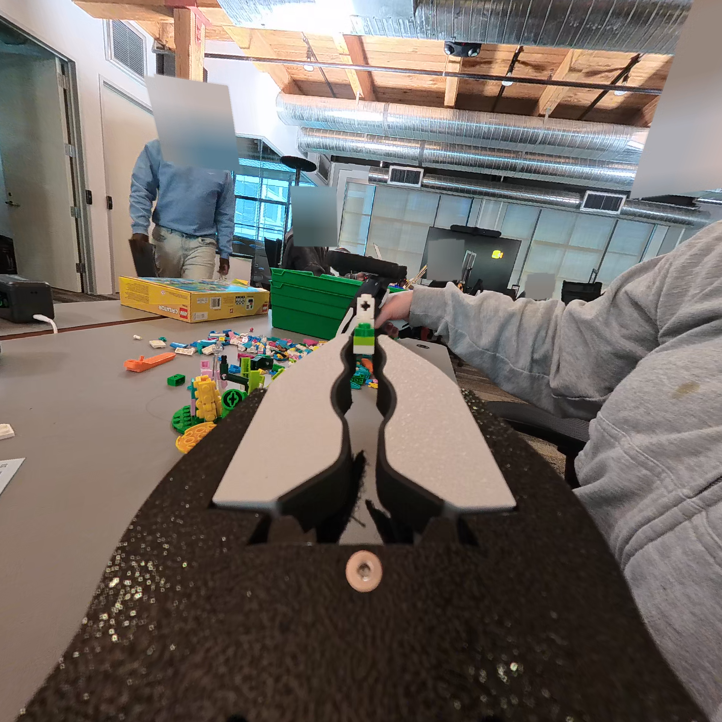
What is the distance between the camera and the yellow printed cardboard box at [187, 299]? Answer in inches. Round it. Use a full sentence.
From where the picture was taken, the yellow printed cardboard box at [187, 299] is about 23 inches away.
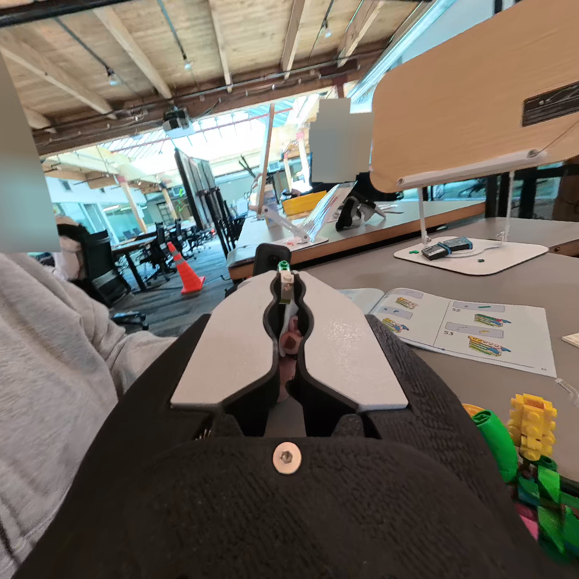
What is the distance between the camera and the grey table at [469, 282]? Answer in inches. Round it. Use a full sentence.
From where the picture was taken, the grey table at [469, 282] is about 16 inches away.
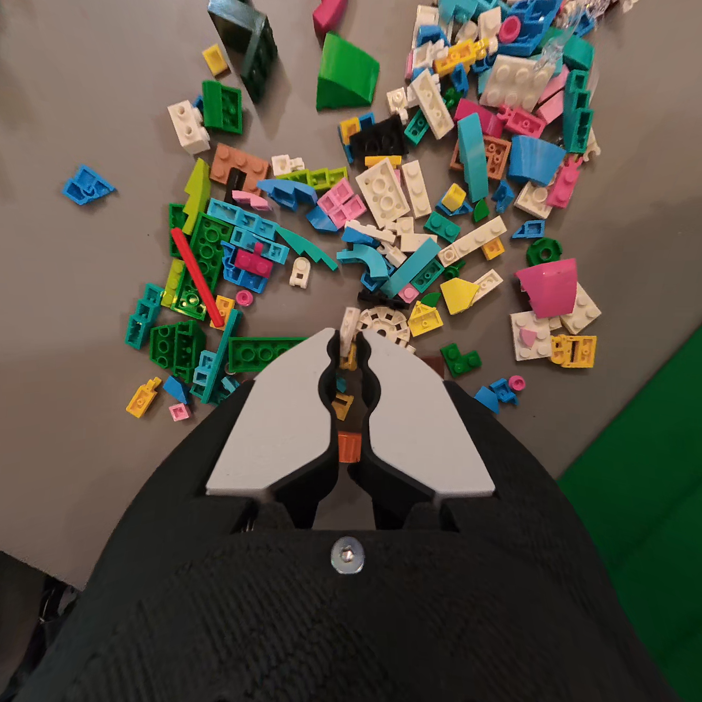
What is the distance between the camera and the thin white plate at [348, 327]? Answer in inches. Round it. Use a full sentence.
From where the picture was taken, the thin white plate at [348, 327] is about 6 inches away.
